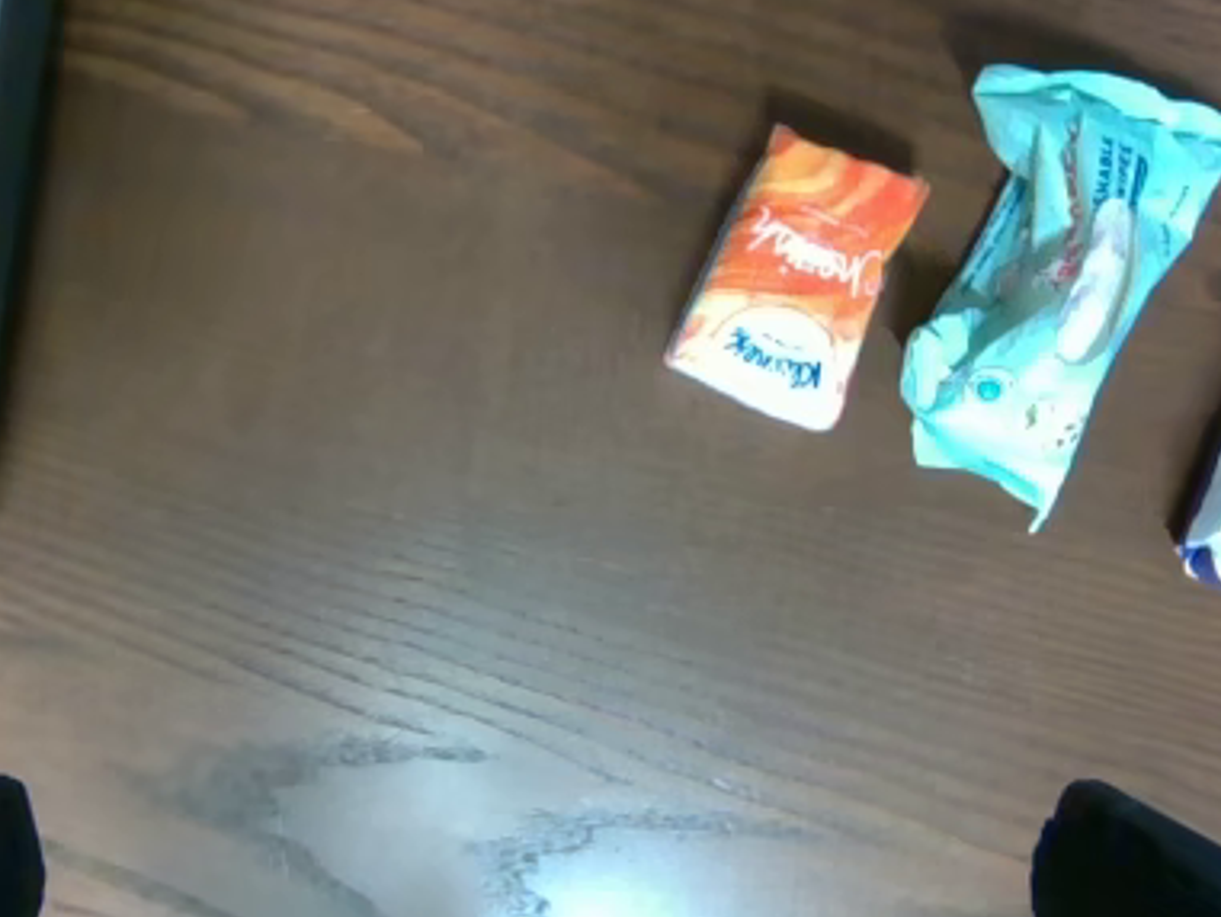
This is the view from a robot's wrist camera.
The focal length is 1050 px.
> Of the left or right border of the picture, which does the teal wrapper packet located at (1120, 158) sit away from?
Left.
> From the viewpoint of someone standing in front of the camera but facing away from the lens, on which side, right or left, does the little orange packet located at (770, 335) sit relative to the teal wrapper packet located at (1120, 158)?
Left.
> After a quarter turn clockwise of the image, which of the teal wrapper packet located at (1120, 158) or the little orange packet located at (770, 335) lies closer to the left edge?
The little orange packet.
